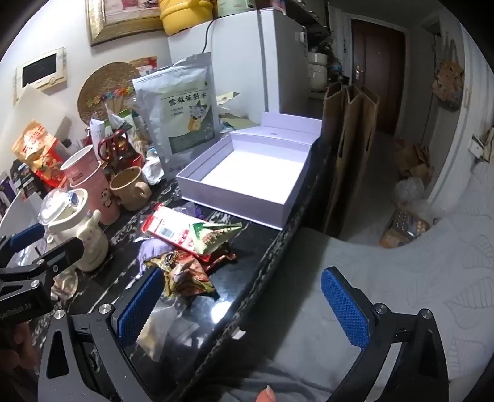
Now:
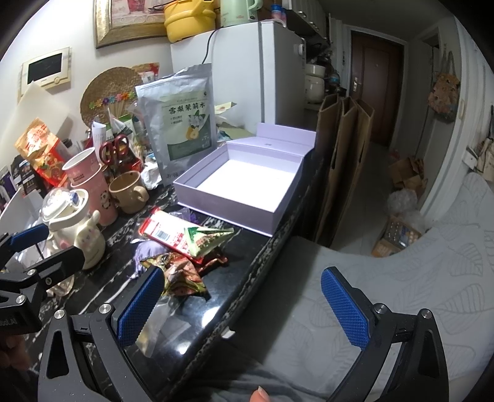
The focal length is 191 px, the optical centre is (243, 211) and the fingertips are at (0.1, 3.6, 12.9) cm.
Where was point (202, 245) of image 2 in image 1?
[209, 242]
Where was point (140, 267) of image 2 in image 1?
[145, 267]
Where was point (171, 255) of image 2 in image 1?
[176, 254]
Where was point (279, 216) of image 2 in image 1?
[289, 208]
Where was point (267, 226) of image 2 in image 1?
[277, 219]
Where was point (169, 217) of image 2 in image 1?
[173, 213]
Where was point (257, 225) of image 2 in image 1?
[266, 218]
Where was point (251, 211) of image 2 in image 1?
[259, 204]
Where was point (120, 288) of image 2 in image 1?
[125, 288]
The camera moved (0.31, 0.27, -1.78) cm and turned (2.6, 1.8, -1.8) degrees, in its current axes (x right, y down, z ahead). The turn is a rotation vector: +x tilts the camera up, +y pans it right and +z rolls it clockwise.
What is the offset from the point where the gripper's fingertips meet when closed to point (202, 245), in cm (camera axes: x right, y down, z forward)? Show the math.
In image 1: (209, 242)
Lens distortion: small
Without the rotation = (209, 242) rotated by (-2.6, -1.8, 1.8) degrees = (201, 250)
Shift in y = 250 − 245 = 5 px, too small to triangulate
Depth ≈ 26.7 cm
Right of the camera ≈ -5.9 cm
Down from the camera ≈ 4.9 cm
Offset = (right, down, depth) − fingertips = (-5.9, 4.9, 26.7) − (0.1, 3.6, 12.9) = (-6.0, 1.3, 13.8) cm
Would the fingertips close on that exact spot? no
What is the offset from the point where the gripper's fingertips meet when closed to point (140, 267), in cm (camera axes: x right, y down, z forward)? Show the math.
In image 1: (145, 267)
Lens distortion: too large to triangulate
Depth ≈ 25.9 cm
Right of the camera ≈ -16.1 cm
Down from the camera ≈ 8.9 cm
Offset = (right, down, depth) − fingertips = (-16.1, 8.9, 25.9) − (0.1, 3.6, 12.9) = (-16.2, 5.3, 13.0) cm
Would the fingertips close on that exact spot? no
